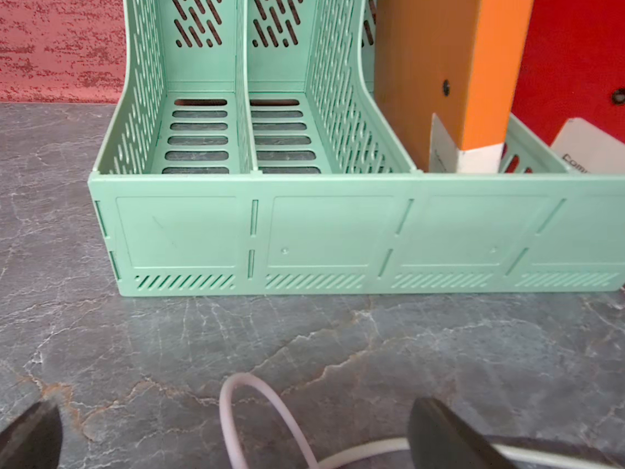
I'd like the distance from the camera to point x=93, y=6. In millimeters, please. Roughly is fine. Tell me briefly.
336 millimeters, roughly.
I'd like the distance from the camera to point x=215, y=169. In millimeters, please. Roughly is fine. Tell me briefly.
318 millimeters, roughly.
I'd like the distance from the camera to point x=601, y=419. In millimeters, please. Roughly is fine. Tell me briefly.
234 millimeters, roughly.
I'd like the distance from the camera to point x=328, y=142. In millimeters, please. Roughly is fine. Tell me briefly.
338 millimeters, roughly.
